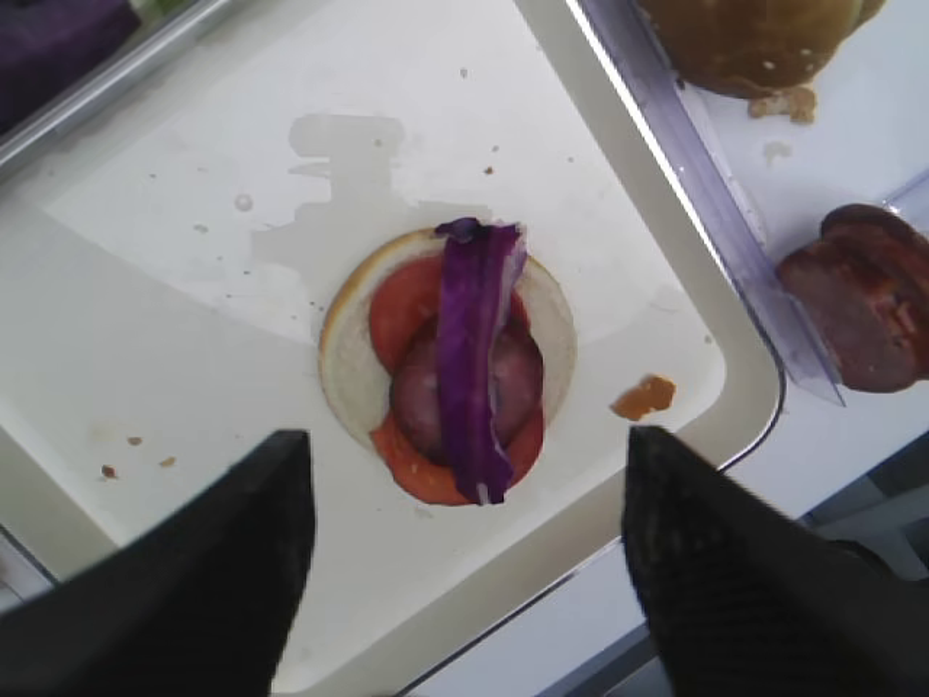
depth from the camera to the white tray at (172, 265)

About 9.8 inches

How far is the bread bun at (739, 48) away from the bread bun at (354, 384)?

About 6.3 inches

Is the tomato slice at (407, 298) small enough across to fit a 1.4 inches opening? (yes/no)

Yes

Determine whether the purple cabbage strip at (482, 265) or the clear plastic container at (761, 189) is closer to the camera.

The purple cabbage strip

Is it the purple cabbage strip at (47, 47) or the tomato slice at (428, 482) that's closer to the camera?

The purple cabbage strip

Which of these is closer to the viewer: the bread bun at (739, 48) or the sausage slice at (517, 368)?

The bread bun

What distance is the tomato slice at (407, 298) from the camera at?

About 9.4 inches

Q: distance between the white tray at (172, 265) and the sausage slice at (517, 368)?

About 4.9 inches

